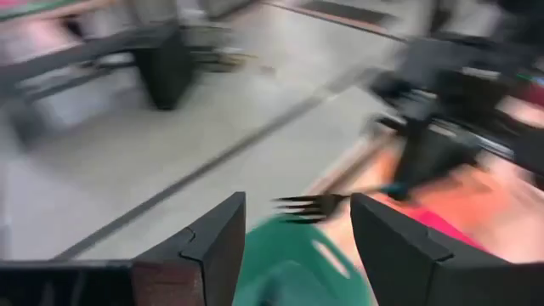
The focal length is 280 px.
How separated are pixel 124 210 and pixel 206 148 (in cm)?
65.9

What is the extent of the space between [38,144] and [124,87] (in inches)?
34.95

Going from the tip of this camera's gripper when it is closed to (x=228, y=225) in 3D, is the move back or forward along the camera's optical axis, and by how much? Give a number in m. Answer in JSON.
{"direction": "back", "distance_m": 0.033}

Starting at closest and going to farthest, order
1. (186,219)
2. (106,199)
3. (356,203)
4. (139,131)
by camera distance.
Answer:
(356,203), (186,219), (106,199), (139,131)

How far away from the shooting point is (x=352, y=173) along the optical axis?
0.60m

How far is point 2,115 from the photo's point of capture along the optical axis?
215.9 cm

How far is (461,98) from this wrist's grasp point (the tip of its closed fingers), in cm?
18.4

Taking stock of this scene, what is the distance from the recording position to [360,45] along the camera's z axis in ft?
9.55

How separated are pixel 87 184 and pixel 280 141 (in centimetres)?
135.9

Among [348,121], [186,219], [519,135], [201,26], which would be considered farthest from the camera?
[201,26]

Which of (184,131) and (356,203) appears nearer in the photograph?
(356,203)

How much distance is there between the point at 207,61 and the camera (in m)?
2.97

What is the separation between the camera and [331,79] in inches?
98.17

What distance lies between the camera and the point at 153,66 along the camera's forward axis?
2081 millimetres

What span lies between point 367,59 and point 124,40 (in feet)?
7.05

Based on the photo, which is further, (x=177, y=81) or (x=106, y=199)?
(x=177, y=81)

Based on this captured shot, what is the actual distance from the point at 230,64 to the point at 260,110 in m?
0.93

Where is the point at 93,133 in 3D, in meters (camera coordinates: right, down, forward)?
(-1.507, -0.180, 2.267)

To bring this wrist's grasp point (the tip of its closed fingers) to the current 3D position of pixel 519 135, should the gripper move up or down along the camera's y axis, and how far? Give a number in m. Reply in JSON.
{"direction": "up", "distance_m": 0.033}

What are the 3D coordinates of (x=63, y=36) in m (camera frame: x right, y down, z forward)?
(-1.721, -0.974, 2.218)

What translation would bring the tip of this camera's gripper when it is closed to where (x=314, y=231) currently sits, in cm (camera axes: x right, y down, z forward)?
(4.8, 9.0, 28.7)

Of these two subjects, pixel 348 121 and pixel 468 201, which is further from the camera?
pixel 348 121

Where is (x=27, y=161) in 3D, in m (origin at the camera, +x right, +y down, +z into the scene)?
(-1.905, 0.042, 2.100)

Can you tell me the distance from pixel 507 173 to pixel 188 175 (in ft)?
5.38

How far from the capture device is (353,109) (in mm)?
2143

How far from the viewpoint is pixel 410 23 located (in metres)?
3.14

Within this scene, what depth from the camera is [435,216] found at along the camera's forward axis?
0.44m
